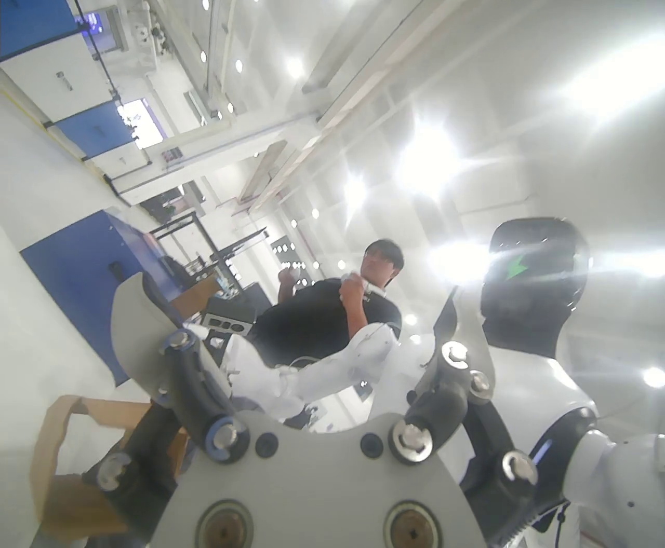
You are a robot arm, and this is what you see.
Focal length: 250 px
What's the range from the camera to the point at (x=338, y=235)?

7.67 metres

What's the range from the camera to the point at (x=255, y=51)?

5.16 metres

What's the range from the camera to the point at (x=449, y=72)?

3.77 metres

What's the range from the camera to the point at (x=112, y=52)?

4.66 metres

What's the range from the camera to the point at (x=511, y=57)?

3.06 metres

